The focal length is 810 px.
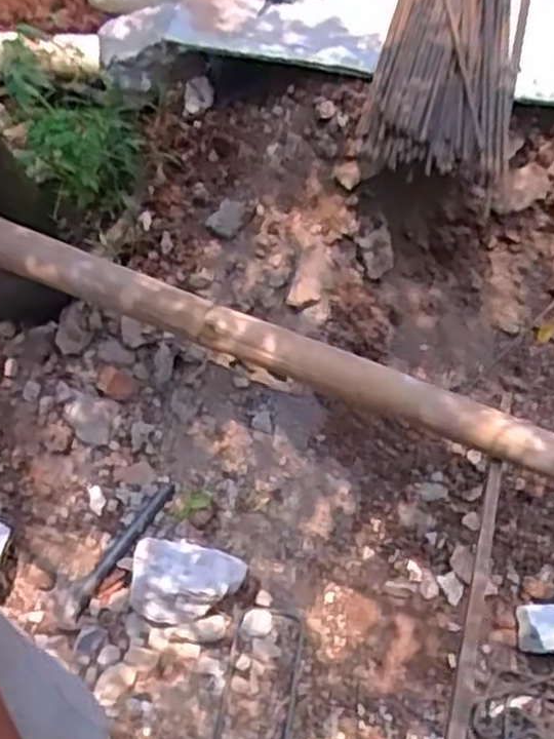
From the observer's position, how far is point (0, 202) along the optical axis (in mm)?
1347

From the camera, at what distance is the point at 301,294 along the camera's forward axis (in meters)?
1.324

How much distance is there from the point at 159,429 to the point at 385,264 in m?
0.494

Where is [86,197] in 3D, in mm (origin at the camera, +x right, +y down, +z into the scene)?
(-340, -305, 1495)

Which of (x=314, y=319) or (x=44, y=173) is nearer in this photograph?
(x=314, y=319)

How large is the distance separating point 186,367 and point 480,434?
53.9 cm

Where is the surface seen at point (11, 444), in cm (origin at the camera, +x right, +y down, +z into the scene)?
(-48.9, 14.1, 151.3)

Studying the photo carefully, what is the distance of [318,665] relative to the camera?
4.233 ft

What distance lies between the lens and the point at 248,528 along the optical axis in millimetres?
1383

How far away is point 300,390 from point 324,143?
0.406 meters

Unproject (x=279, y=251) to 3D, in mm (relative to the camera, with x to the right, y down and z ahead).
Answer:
(5, -194, 1366)

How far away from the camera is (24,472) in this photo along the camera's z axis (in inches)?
59.02

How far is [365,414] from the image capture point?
1.365m

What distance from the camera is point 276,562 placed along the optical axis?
1367 millimetres

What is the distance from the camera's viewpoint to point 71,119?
60.89 inches

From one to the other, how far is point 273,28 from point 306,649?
3.461ft

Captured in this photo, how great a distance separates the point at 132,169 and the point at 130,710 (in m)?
0.937

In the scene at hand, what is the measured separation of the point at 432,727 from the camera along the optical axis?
4.007ft

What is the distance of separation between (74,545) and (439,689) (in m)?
0.683

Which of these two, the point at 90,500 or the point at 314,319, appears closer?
the point at 314,319
